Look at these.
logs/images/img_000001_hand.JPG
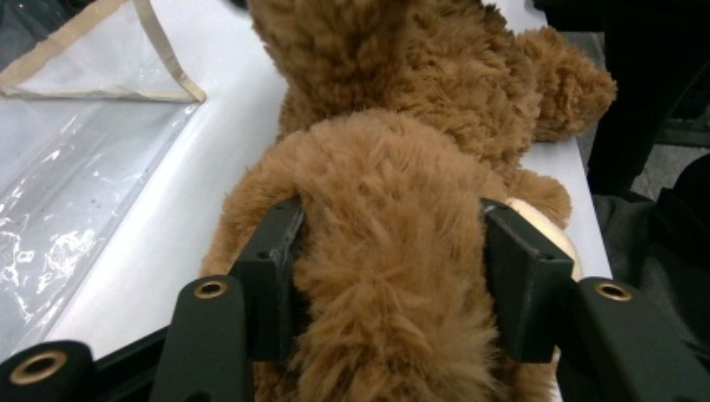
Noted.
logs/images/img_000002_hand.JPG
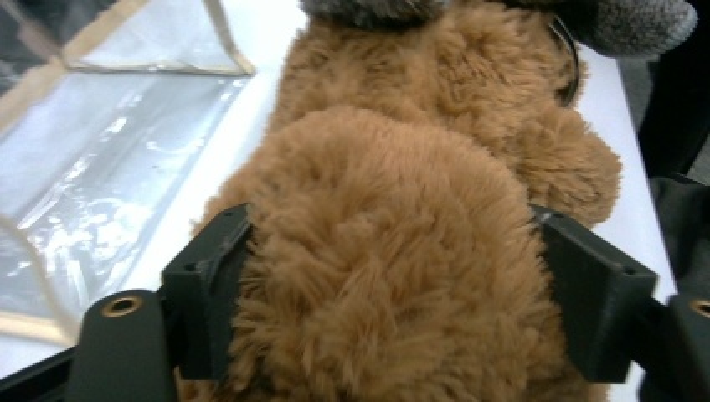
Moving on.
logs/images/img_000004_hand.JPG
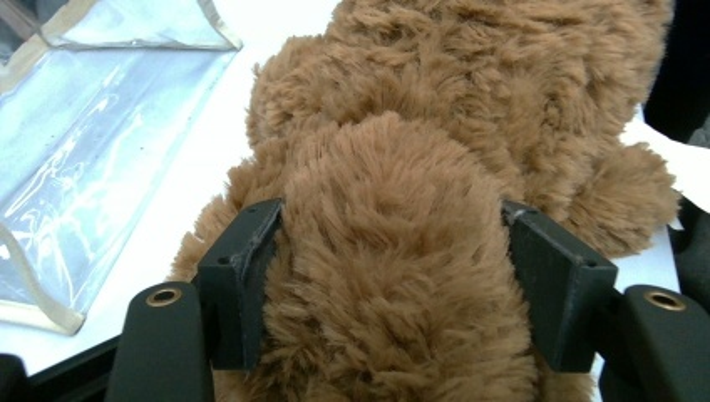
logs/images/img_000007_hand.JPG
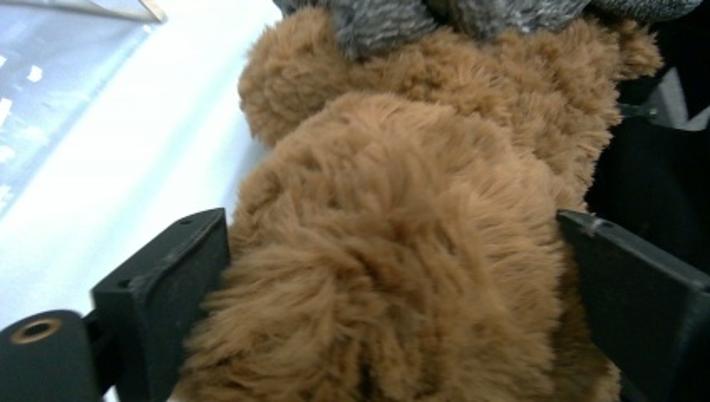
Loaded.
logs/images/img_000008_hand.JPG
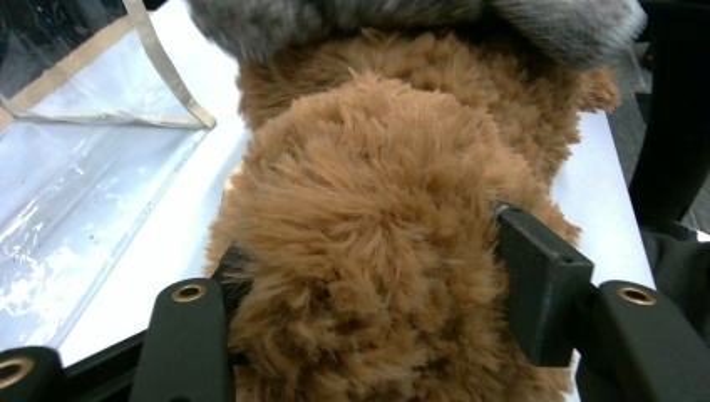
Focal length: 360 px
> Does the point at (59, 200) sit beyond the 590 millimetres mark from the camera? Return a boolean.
False
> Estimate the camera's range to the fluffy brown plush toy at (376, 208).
80 millimetres.
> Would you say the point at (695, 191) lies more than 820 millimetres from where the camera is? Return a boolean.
False
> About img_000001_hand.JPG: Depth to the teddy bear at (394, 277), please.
78 millimetres.
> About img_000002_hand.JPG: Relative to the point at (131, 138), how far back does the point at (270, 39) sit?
65 millimetres.
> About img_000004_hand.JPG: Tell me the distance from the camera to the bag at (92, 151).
269 millimetres.
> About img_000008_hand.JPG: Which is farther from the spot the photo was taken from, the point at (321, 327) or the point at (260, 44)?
The point at (260, 44).
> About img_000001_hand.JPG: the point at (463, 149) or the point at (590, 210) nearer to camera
The point at (463, 149).
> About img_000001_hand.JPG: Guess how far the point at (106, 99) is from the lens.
327 millimetres.
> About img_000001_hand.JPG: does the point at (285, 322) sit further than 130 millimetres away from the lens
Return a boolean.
False
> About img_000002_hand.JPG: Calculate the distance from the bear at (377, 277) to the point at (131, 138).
294 millimetres.
